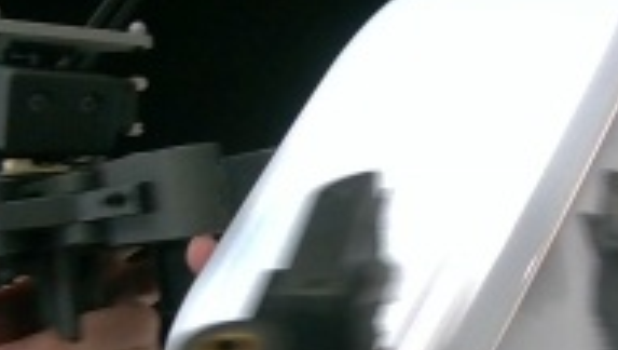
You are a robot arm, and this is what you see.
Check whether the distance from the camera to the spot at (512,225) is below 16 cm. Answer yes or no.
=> yes
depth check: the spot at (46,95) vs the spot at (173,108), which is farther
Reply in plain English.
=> It's the spot at (173,108).
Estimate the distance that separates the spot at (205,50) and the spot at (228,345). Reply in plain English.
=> The distance is about 113.1 cm.
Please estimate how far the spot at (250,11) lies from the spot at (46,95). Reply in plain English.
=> Around 94.8 cm, point to point.
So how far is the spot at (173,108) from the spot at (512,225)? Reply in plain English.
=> Looks like 110.3 cm.
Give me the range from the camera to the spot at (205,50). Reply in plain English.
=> About 117.1 cm.
